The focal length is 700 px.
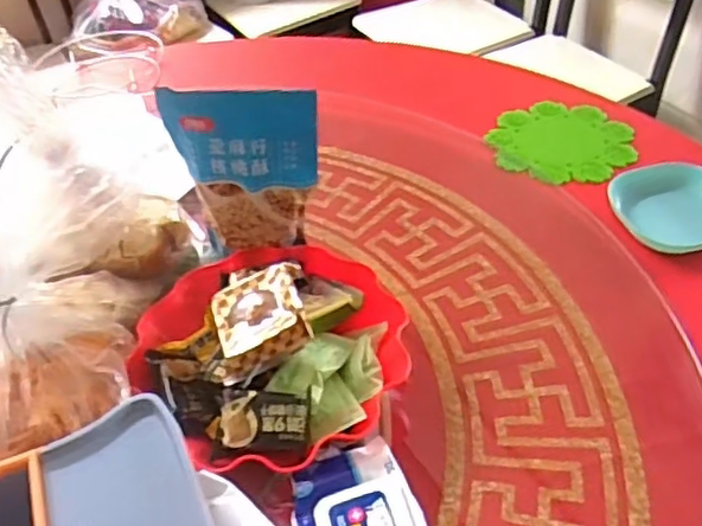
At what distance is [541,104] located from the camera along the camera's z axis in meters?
0.947

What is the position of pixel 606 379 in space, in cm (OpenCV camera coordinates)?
(22.8, 10.4, 62.6)

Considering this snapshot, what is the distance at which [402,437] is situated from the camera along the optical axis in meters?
0.655

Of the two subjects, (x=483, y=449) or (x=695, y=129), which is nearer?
(x=483, y=449)

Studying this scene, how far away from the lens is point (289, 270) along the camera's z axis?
2.057 ft

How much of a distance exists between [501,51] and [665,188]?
121.6cm

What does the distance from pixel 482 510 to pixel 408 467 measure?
0.335 feet

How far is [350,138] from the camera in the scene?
0.949 m

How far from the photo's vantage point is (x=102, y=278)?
2.236 ft

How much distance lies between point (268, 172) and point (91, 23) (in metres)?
1.529

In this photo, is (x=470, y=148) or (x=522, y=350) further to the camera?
(x=470, y=148)

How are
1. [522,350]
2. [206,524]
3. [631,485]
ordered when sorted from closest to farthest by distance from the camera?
[206,524] < [631,485] < [522,350]

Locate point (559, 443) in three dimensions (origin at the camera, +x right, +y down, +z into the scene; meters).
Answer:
(0.174, 0.151, 0.586)

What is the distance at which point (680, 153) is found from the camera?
83.0cm

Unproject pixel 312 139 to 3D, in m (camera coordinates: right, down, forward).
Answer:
(-0.036, -0.116, 0.653)

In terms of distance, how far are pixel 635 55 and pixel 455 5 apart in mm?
591

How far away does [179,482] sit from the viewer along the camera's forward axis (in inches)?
17.14

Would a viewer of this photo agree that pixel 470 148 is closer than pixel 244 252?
No

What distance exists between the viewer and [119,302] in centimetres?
67.3

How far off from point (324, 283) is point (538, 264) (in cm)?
22.8

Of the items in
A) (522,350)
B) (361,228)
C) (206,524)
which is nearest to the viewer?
(206,524)

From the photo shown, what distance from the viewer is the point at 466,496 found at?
560mm

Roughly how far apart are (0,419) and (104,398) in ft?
0.264
